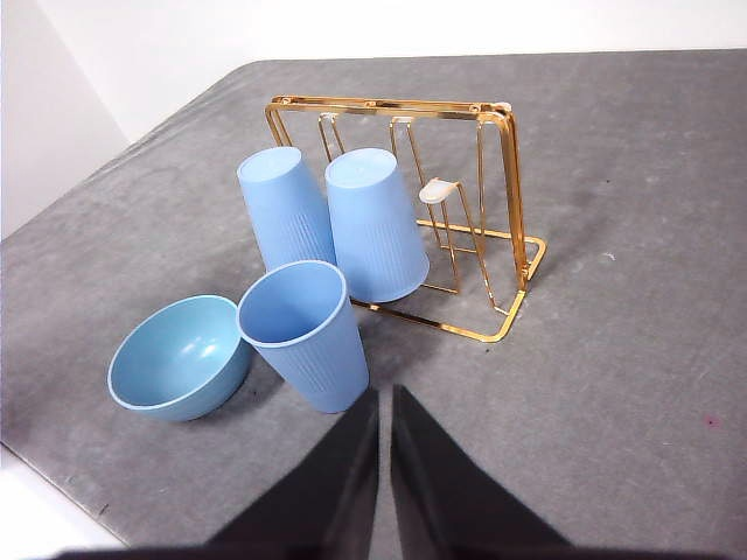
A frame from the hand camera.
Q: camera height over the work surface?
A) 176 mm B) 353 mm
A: B
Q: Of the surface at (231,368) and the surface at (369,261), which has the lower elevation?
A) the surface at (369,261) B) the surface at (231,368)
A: B
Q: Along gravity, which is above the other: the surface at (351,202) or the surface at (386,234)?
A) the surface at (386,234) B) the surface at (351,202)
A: B
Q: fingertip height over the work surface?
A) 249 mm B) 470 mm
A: A
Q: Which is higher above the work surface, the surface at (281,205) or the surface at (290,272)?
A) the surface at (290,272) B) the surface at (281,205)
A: B
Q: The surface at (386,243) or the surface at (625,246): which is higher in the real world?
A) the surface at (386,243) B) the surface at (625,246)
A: A
